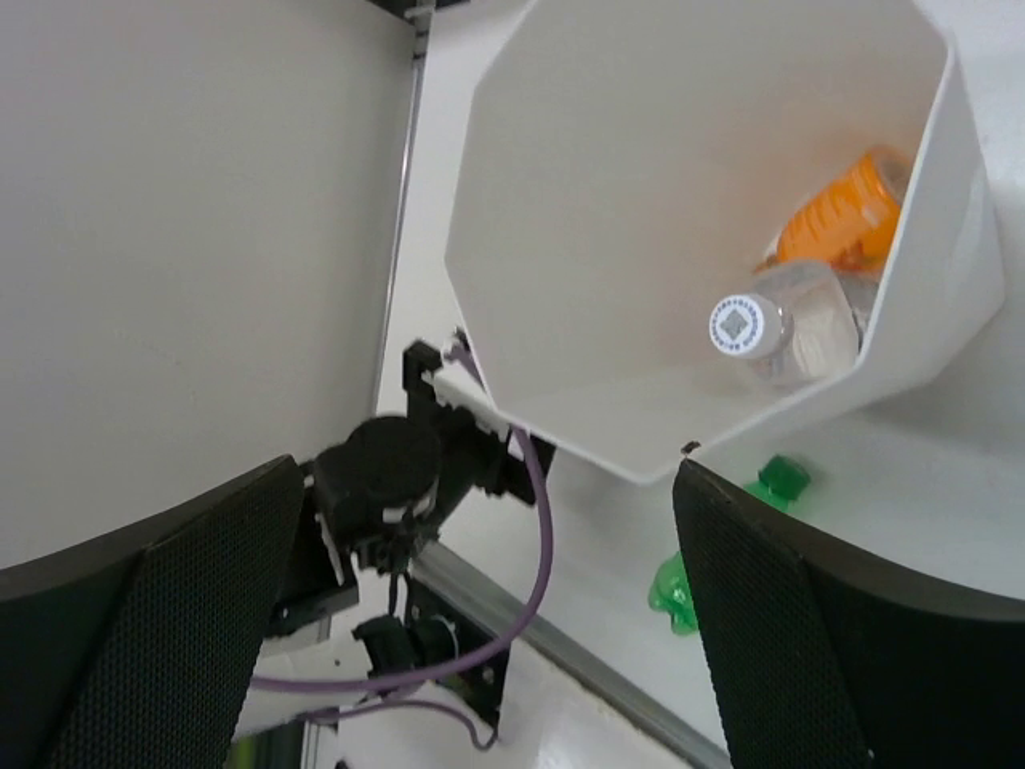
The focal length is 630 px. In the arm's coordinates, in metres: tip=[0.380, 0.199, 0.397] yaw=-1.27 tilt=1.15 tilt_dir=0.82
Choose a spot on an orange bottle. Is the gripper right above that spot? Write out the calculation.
Orange bottle: at (844, 228)
Where the gripper would land: (936, 434)
Offset right in the image ≈ -0.021 m
Offset up in the image ≈ 0.122 m
Image right, in the arm's axes = (cos(yaw), sin(yaw)) = (cos(-1.27), sin(-1.27)) = (0.296, -0.955)
Image up, in the arm's axes = (-sin(yaw), cos(yaw)) = (0.955, 0.296)
Move = offset right · image right + offset up · image up = -0.021 · (0.296, -0.955) + 0.122 · (0.955, 0.296) = (0.110, 0.056) m
Goal = tip + move = (0.380, 0.199) + (0.110, 0.056) = (0.490, 0.255) m
Distance to move = √(0.110² + 0.056²) = 0.123 m
Lined up (within 0.02 m)? 0.123 ≥ 0.02, so no
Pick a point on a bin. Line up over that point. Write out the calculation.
Bin: at (649, 136)
Where the gripper would land: (936, 434)
Offset right in the image ≈ -0.095 m
Offset up in the image ≈ 0.171 m
Image right, in the arm's axes = (cos(yaw), sin(yaw)) = (cos(-1.27), sin(-1.27)) = (0.296, -0.955)
Image up, in the arm's axes = (-sin(yaw), cos(yaw)) = (0.955, 0.296)
Move = offset right · image right + offset up · image up = -0.095 · (0.296, -0.955) + 0.171 · (0.955, 0.296) = (0.135, 0.141) m
Goal = tip + move = (0.380, 0.199) + (0.135, 0.141) = (0.515, 0.340) m
Distance to move = √(0.135² + 0.141²) = 0.195 m
Lined up before the move (within 0.02 m)? 0.195 ≥ 0.02, so no
